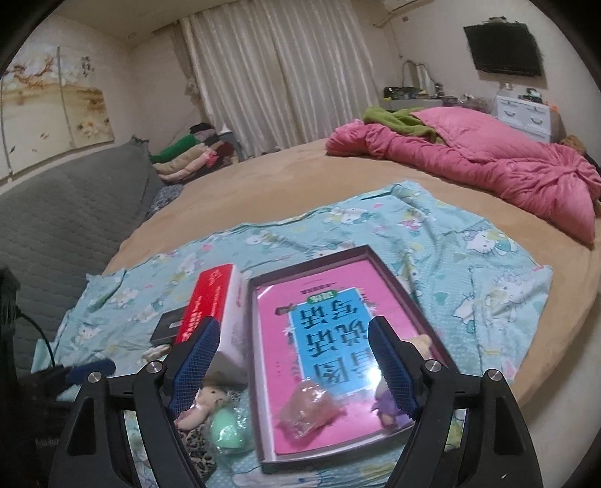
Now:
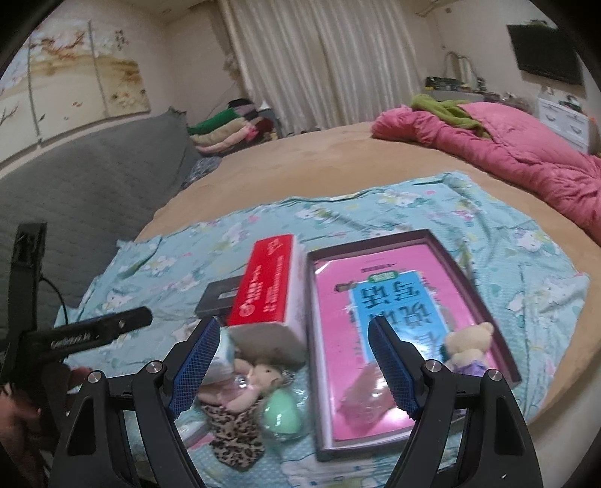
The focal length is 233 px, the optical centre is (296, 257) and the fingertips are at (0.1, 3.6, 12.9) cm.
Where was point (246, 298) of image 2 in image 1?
[187, 327]
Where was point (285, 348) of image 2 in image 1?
[226, 371]
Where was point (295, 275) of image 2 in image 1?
[233, 303]
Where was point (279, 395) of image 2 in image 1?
[222, 413]
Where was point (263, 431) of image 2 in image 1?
[210, 446]
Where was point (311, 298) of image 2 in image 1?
[251, 323]
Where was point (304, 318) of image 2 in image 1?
[241, 343]
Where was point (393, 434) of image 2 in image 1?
[332, 448]
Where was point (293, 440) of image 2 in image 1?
[238, 454]
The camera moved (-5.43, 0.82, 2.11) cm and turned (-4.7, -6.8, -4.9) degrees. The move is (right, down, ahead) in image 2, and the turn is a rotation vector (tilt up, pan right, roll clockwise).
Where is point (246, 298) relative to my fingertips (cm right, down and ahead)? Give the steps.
Match in image 1: (187, 327)
Lens distortion: too large to triangulate
Depth ≈ 26.7 cm
Right of the camera ≈ -5.9 cm
Down from the camera ≈ 5.0 cm
Offset = (right, down, depth) − fingertips = (-5.9, 5.0, 26.7) − (0.1, 3.6, 12.9) = (-6.0, 1.4, 13.8) cm
If I closed now, would that point be between the fingertips? no
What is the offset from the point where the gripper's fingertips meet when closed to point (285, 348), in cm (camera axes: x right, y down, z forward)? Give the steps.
Match in image 1: (226, 371)
Lens distortion: too large to triangulate
Depth ≈ 25.1 cm
Right of the camera ≈ -1.2 cm
Down from the camera ≈ 10.5 cm
Offset = (right, down, depth) − fingertips = (-1.2, 10.5, 25.1) − (0.1, 3.6, 12.9) = (-1.3, 6.9, 12.2) cm
If I closed now, would that point be between the fingertips? no
